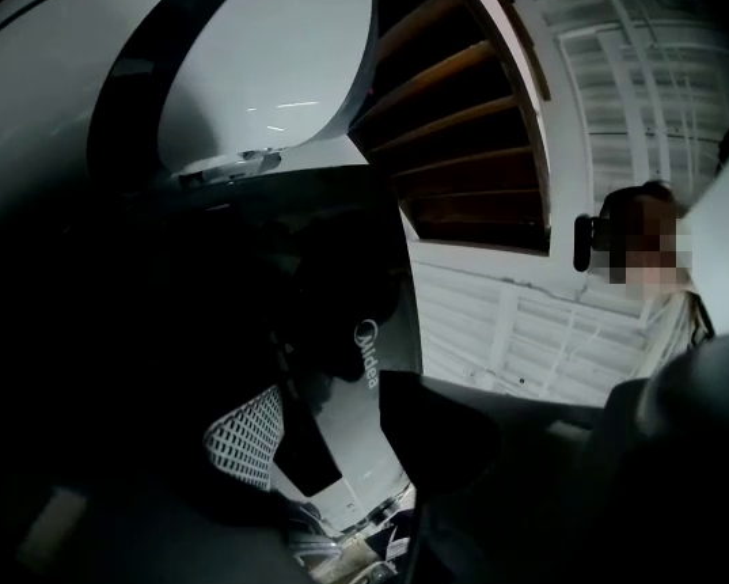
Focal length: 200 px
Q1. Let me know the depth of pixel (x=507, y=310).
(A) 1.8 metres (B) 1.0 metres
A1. A

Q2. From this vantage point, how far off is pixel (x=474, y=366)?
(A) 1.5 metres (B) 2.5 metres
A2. B

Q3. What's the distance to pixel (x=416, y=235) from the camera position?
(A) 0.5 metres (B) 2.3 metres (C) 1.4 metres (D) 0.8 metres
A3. B

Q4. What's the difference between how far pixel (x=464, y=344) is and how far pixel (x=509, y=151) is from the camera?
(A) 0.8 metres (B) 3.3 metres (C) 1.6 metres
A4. C

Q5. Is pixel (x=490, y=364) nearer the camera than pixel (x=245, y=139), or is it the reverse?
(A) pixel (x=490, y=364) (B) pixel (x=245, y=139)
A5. B

